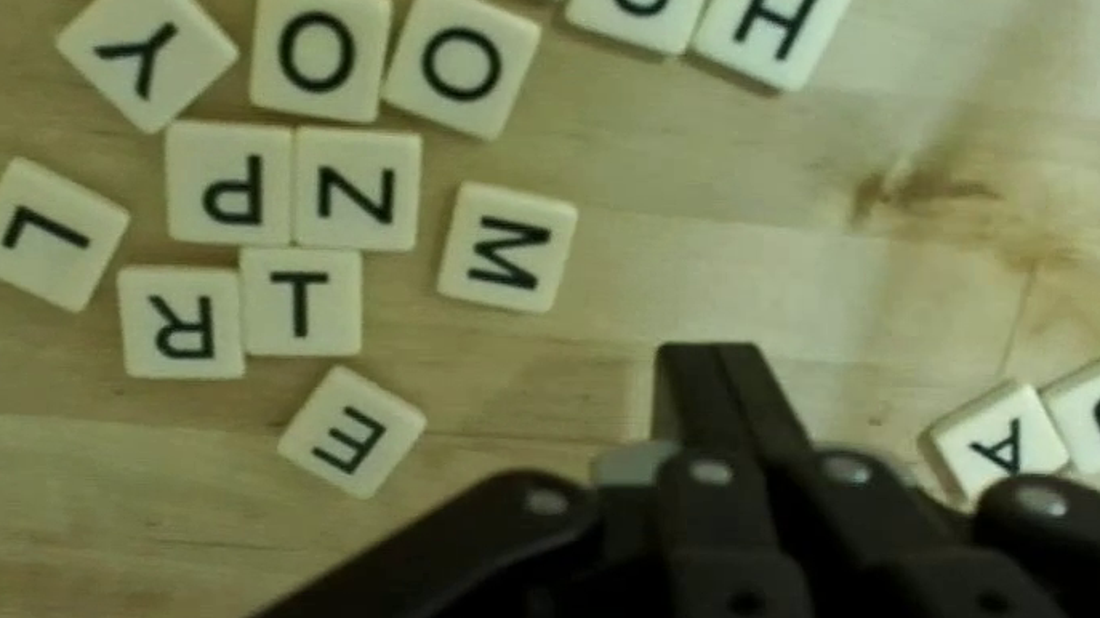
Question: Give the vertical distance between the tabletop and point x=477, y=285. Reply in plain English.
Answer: Measured up from the tabletop, point x=477, y=285 is at 0.0 cm.

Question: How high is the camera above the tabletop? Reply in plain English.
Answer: The camera is 17.4 cm above the tabletop.

